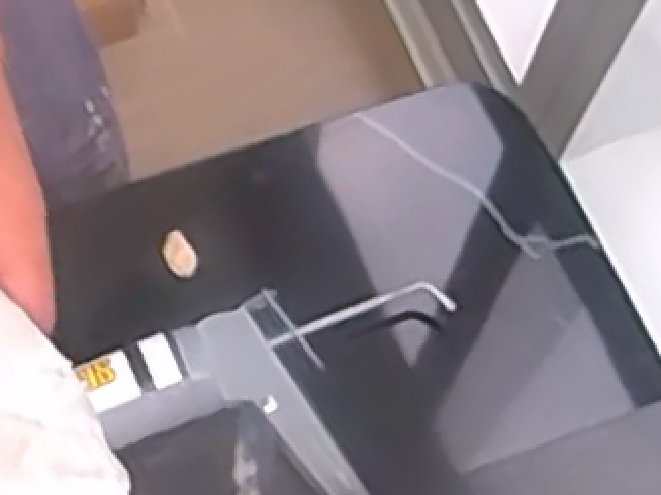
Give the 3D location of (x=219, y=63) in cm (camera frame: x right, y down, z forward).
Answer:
(-13.9, -22.8, 151.0)

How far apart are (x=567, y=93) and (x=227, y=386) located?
533 mm

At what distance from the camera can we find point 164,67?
1.517 meters

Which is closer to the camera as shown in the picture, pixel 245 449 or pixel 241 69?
pixel 245 449

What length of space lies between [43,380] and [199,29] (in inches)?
44.75

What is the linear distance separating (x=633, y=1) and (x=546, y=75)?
0.484ft

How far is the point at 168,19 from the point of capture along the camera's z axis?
1531 mm

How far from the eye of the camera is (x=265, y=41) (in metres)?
1.521

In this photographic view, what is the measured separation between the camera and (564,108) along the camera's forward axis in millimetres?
1122

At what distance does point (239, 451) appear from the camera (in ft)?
2.341

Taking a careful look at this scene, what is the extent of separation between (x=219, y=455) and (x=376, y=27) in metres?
0.924

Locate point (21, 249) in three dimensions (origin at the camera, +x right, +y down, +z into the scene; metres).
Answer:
(-0.115, 0.001, 0.447)

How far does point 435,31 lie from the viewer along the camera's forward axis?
140.6cm

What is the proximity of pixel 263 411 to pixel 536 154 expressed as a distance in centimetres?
26.5

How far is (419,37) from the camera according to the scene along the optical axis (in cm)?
148.1

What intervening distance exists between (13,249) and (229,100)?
3.491 feet

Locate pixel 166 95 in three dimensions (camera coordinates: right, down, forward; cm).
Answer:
(-20.5, -18.9, 151.2)

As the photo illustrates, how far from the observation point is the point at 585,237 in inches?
32.16

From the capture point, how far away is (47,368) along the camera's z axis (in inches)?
17.38
